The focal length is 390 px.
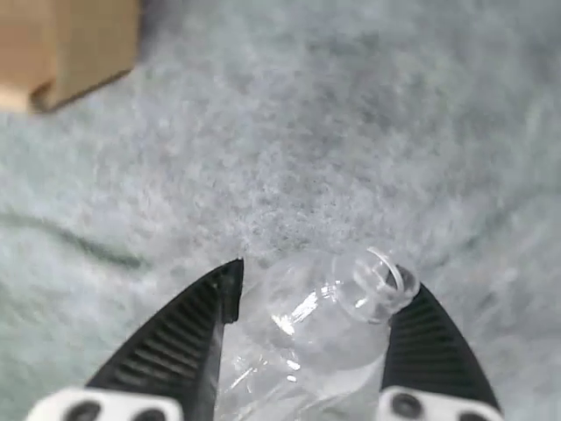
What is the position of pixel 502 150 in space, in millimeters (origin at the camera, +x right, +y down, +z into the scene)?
(77, -22, 143)

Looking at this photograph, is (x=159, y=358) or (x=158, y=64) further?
(x=158, y=64)

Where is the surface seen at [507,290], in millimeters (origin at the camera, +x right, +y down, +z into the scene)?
(93, 34, 168)

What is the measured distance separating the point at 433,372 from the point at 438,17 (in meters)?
0.105

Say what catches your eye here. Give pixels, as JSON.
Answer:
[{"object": "clear bottle", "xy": [337, 307]}]

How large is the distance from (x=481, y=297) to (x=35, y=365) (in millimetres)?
210

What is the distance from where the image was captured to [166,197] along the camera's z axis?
0.499 ft

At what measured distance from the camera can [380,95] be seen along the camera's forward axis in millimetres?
135

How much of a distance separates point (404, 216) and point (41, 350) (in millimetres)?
177

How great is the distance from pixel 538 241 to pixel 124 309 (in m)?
0.177

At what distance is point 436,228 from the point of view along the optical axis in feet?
0.512

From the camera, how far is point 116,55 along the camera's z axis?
0.115m

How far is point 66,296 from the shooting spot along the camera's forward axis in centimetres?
17.3

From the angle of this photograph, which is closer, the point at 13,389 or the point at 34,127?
the point at 34,127

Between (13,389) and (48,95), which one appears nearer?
(48,95)

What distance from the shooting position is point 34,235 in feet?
0.525

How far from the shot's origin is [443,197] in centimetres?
15.1

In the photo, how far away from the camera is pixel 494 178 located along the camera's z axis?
148 mm
